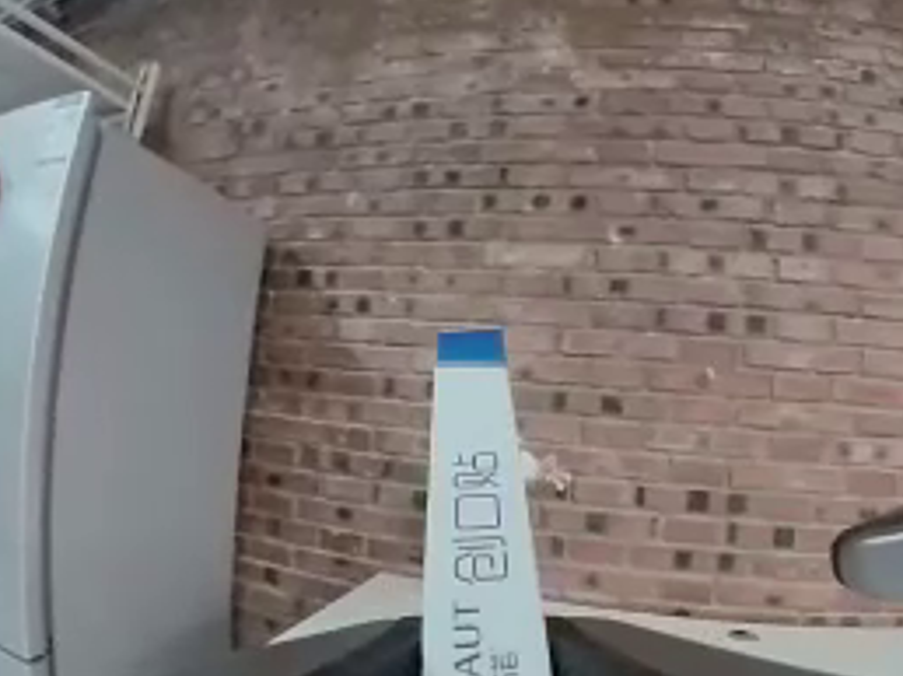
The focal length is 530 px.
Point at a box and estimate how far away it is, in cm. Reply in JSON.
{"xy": [488, 604], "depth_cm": 10.2}
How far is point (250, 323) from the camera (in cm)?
112.2
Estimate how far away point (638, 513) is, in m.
1.000
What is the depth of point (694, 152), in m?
1.033
